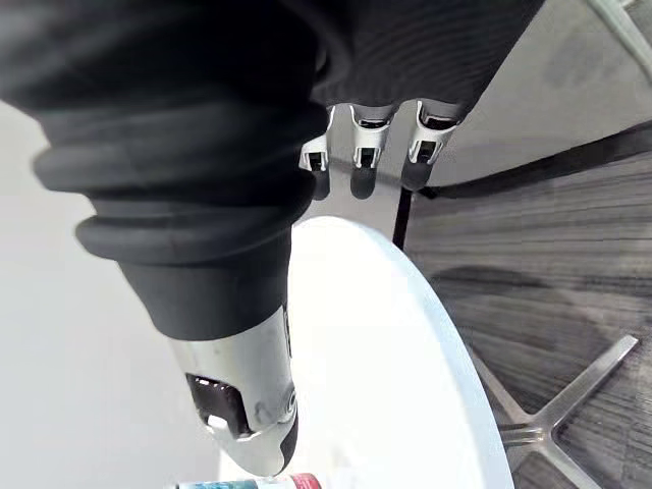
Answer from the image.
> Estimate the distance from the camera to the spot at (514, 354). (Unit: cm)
62
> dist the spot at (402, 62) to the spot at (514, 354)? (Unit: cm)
72
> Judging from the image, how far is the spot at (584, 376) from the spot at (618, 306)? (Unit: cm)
13
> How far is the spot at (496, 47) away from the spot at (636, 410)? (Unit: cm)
65
